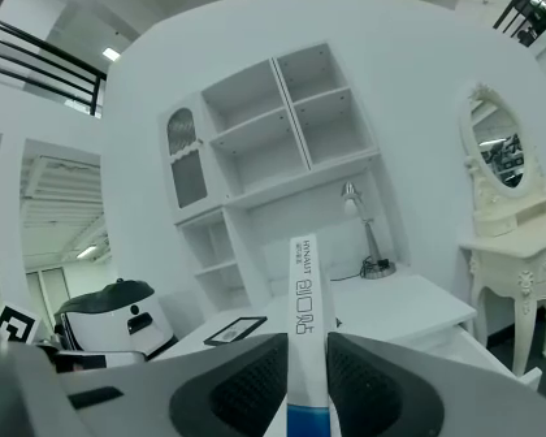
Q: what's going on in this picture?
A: a gripper is holding up a slim white and blue box in front of a white desk with shelves, a lamp and a vanity with an oval mirror off to the right.
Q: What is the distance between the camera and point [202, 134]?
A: 91.2cm, roughly.
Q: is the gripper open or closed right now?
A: it's closed on a slim white and blue box.
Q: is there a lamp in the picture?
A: yes, there's a silvery desk lamp.
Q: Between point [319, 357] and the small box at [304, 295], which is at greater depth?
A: The more distant is the small box at [304, 295].
